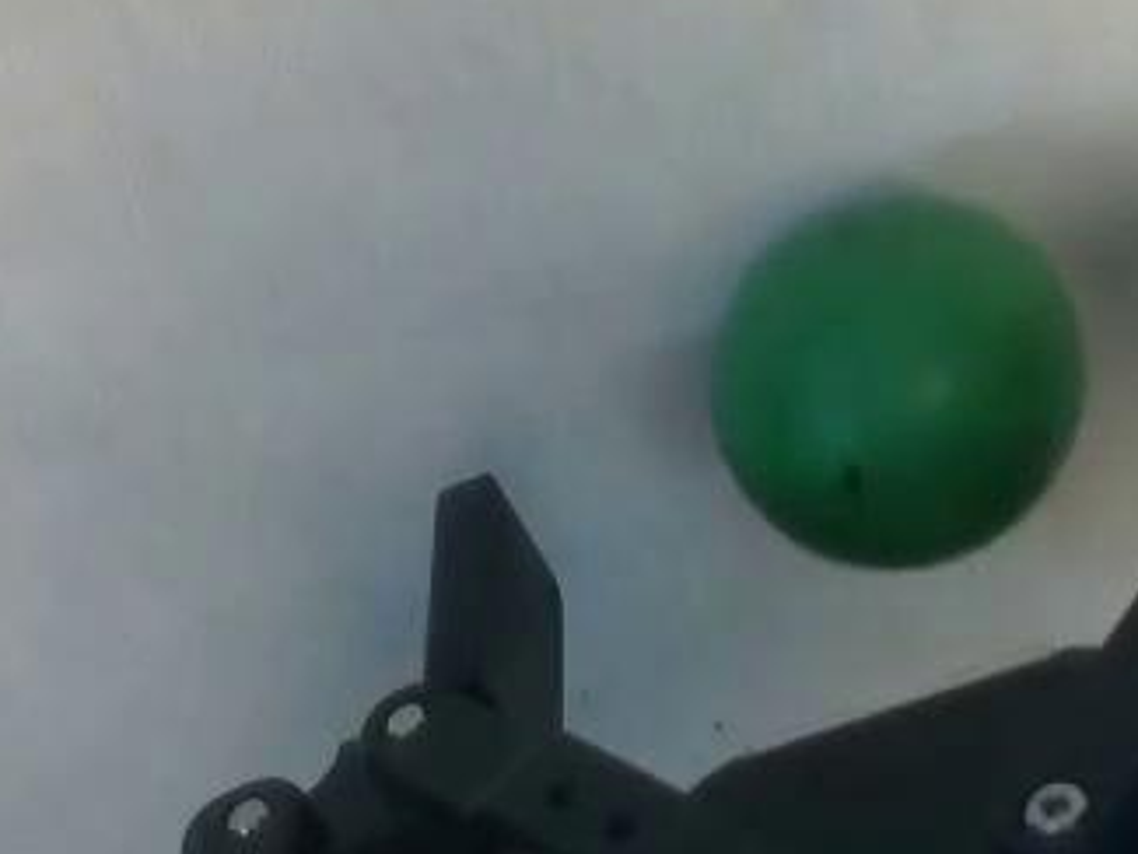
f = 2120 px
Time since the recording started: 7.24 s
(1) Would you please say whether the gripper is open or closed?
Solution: It is open.
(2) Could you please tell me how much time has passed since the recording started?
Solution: 7.24 s
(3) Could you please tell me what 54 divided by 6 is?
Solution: It is 9.
(4) will need to grip the ball at [898, 376], how wide is it
Solution: 4.3 cm.
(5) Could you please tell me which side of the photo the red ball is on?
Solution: The ball is actually green, and it is on the right side of the photo.
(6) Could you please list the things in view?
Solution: A green ball on a pale surface and the dark gripper with its visible screws are in view.
